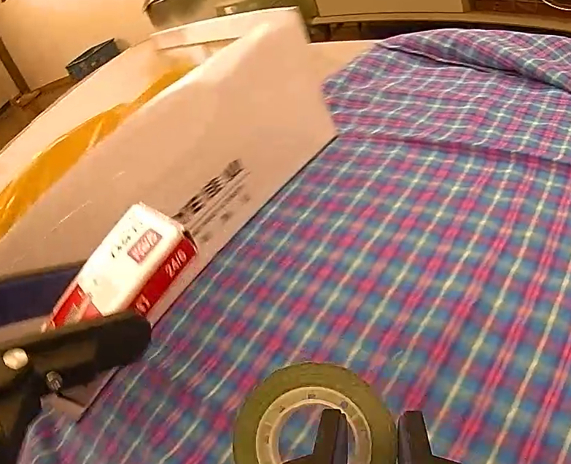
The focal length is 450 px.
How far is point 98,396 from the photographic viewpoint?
269 mm

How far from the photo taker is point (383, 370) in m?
0.19

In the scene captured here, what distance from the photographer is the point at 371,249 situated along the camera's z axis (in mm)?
252

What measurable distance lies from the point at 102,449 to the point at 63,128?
0.31m

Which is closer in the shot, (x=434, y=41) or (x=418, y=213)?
(x=418, y=213)

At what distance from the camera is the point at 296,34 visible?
0.29 meters

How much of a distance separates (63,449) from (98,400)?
4.4 cm

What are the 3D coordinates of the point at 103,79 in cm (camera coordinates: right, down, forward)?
(-19.0, -15.9, 41.1)

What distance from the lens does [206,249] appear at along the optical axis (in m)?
0.30

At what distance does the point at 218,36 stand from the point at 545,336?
33.4 centimetres

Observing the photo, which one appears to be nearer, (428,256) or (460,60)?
(428,256)

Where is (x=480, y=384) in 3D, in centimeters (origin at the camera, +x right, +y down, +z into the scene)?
(8.1, 6.3, 16.5)

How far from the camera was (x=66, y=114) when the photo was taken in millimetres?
399

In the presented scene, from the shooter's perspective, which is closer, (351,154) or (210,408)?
(210,408)

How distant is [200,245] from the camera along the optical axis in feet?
0.99

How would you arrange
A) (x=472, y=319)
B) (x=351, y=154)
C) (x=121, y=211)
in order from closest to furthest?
1. (x=472, y=319)
2. (x=121, y=211)
3. (x=351, y=154)

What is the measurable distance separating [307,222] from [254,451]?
19.8 cm

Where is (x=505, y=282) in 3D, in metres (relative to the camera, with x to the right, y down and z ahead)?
(0.105, 0.023, 0.195)

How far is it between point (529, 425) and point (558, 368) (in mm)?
29

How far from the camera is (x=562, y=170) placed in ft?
0.76

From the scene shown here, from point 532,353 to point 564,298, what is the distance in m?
0.03

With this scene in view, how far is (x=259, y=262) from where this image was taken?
0.943ft

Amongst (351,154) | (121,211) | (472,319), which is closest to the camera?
(472,319)
